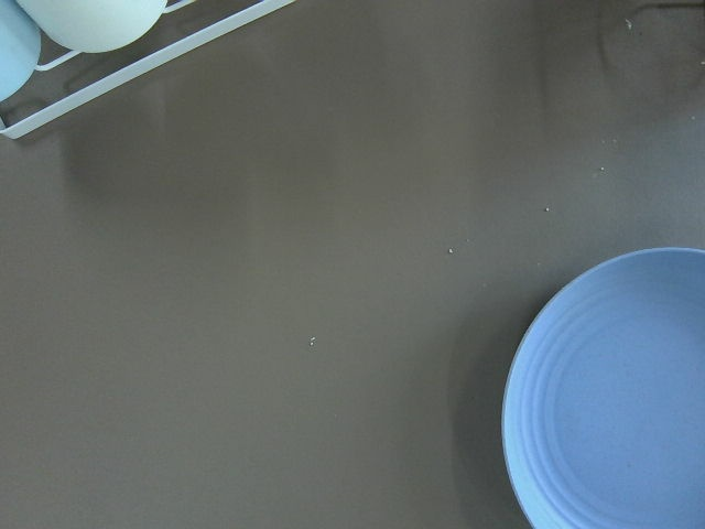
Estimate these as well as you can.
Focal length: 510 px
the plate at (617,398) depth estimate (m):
0.35
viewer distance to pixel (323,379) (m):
0.34
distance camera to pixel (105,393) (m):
0.33
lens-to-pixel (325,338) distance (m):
0.34
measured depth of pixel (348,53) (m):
0.35
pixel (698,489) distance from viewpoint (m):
0.35
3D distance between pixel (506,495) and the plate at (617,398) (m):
0.10
